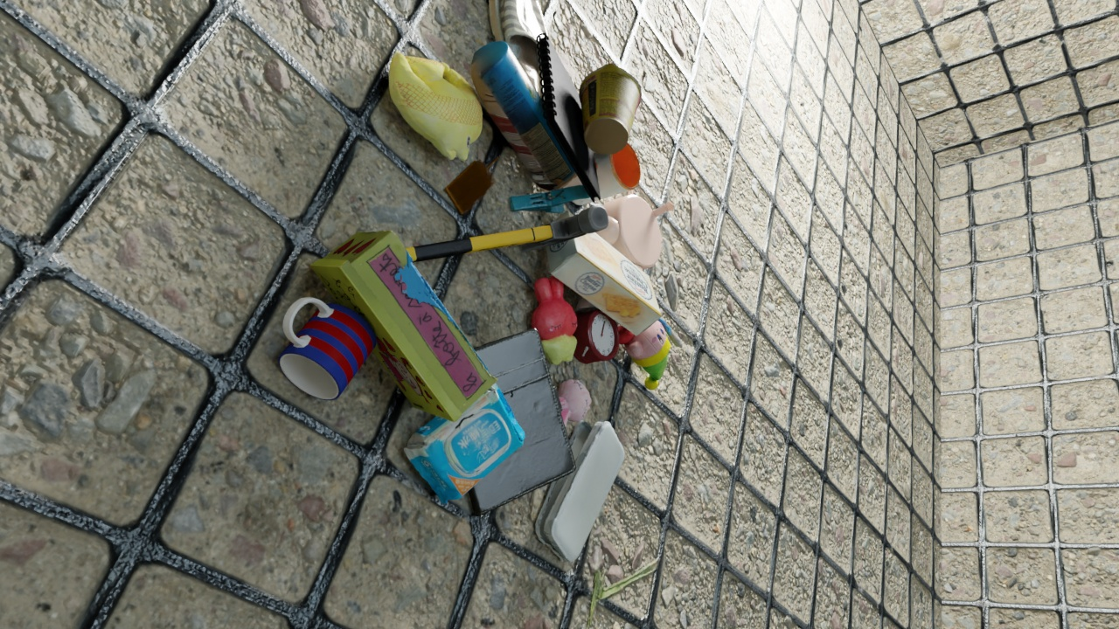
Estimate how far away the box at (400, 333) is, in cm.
91.6
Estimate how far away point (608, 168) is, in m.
1.263
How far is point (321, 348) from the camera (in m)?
0.819
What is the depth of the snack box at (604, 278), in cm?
125.9
